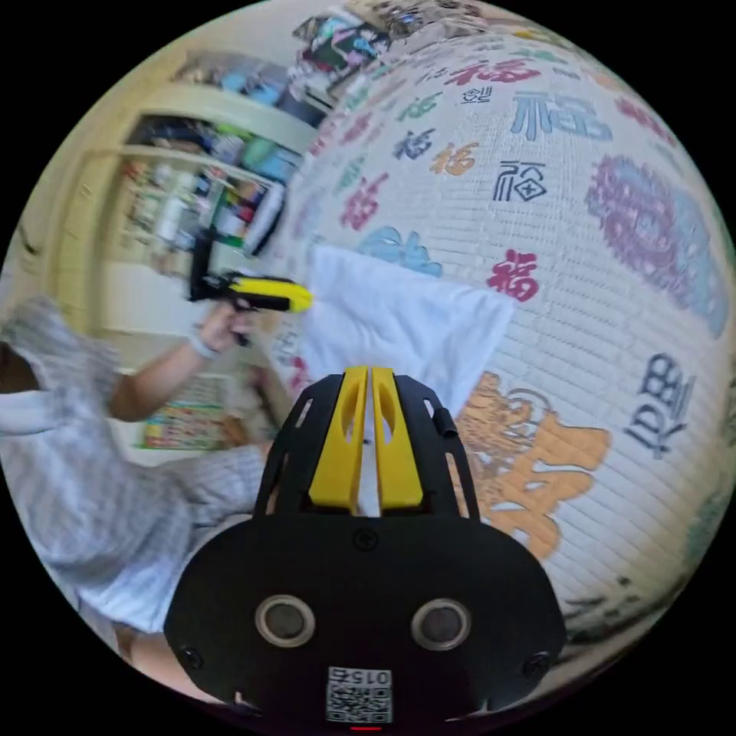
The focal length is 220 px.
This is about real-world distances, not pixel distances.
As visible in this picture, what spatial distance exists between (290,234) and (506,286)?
0.653 m

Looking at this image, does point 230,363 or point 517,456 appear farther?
point 230,363

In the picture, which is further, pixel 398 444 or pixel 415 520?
pixel 398 444

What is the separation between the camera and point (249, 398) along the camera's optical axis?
204.0 cm

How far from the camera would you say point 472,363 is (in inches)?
7.35

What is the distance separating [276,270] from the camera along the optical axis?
619mm

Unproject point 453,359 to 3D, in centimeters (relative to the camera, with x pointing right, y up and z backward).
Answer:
(8.0, 1.5, -19.8)

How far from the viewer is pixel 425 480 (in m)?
0.063

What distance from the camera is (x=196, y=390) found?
1.761m

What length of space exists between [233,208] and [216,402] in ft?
7.275

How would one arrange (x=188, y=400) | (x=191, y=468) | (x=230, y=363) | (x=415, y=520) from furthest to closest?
(x=230, y=363) → (x=188, y=400) → (x=191, y=468) → (x=415, y=520)

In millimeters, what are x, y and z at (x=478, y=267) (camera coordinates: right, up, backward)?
(107, 107, -182)

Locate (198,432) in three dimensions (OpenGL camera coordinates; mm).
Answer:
(-1414, -464, -1402)

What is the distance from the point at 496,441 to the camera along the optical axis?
0.168m

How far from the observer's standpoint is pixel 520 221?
0.145 metres

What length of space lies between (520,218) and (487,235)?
40 mm

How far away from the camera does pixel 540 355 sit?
14.4 centimetres

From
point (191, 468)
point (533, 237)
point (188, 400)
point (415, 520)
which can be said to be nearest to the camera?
point (415, 520)

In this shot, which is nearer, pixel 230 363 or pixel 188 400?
pixel 188 400

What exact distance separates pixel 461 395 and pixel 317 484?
0.165m

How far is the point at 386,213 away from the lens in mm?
269

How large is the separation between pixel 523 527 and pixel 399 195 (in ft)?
1.409

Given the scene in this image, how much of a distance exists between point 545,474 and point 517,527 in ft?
0.192
